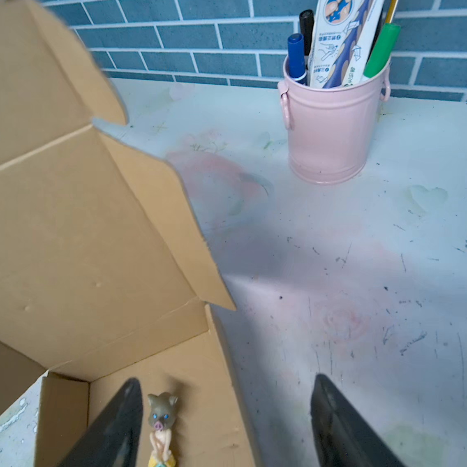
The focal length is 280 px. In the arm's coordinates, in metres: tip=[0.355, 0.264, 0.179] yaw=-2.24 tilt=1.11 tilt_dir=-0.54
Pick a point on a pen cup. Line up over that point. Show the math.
Pen cup: at (328, 116)
Going straight down, the gripper lands at: (269, 423)
Offset right in the picture ≈ 0.089 m
Offset up in the picture ≈ 0.222 m
Picture right, in the arm's axes = (cos(yaw), sin(yaw)) = (cos(-2.24), sin(-2.24)) = (-0.620, -0.784)
Picture up, in the arm's axes = (-sin(yaw), cos(yaw)) = (0.784, -0.620)
Move = offset right × picture right + offset up × picture up = 0.089 × (-0.620, -0.784) + 0.222 × (0.784, -0.620) = (0.119, -0.207) m
New position = tip + move = (0.355, 0.264) + (0.119, -0.207) = (0.474, 0.057) m
Distance to move = √(0.119² + (-0.207)²) = 0.239 m
Lined up to begin with (within 0.02 m)? 0.239 ≥ 0.02, so no
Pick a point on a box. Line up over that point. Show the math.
Box: at (21, 257)
Going straight down, the gripper lands at: (269, 423)
Offset right in the picture ≈ -0.128 m
Offset up in the picture ≈ 0.075 m
Picture right, in the arm's axes = (cos(yaw), sin(yaw)) = (cos(-2.24), sin(-2.24)) = (-0.620, -0.784)
Picture up, in the arm's axes = (-sin(yaw), cos(yaw)) = (0.784, -0.620)
Move = offset right × picture right + offset up × picture up = -0.128 × (-0.620, -0.784) + 0.075 × (0.784, -0.620) = (0.138, 0.054) m
New position = tip + move = (0.355, 0.264) + (0.138, 0.054) = (0.493, 0.318) m
Distance to move = √(0.138² + 0.054²) = 0.148 m
Lined up to begin with (within 0.02 m)? 0.148 ≥ 0.02, so no
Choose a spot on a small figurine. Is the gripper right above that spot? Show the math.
Small figurine: at (161, 402)
Going straight down, the gripper lands at: (269, 423)
Offset right in the picture ≈ -0.088 m
Offset up in the picture ≈ 0.015 m
Picture right, in the arm's axes = (cos(yaw), sin(yaw)) = (cos(-2.24), sin(-2.24)) = (-0.620, -0.784)
Picture up, in the arm's axes = (-sin(yaw), cos(yaw)) = (0.784, -0.620)
Move = offset right × picture right + offset up × picture up = -0.088 × (-0.620, -0.784) + 0.015 × (0.784, -0.620) = (0.066, 0.060) m
New position = tip + move = (0.355, 0.264) + (0.066, 0.060) = (0.421, 0.324) m
Distance to move = √(0.066² + 0.060²) = 0.089 m
Lined up (within 0.02 m)? 0.089 ≥ 0.02, so no
